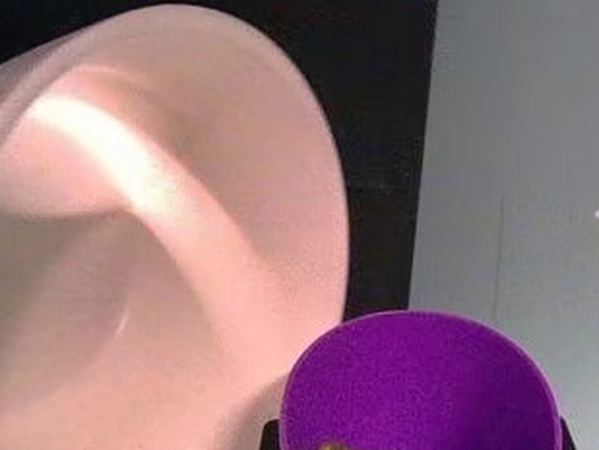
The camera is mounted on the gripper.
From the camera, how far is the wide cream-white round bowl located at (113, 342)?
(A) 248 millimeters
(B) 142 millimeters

A

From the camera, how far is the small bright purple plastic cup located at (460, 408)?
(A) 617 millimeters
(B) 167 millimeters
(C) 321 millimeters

B

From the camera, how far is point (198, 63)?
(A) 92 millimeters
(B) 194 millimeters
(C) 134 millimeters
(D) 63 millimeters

B

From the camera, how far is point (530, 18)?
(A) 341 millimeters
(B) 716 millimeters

B

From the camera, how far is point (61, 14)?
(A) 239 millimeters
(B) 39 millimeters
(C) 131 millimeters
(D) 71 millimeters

A

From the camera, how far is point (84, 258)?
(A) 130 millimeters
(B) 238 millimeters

B

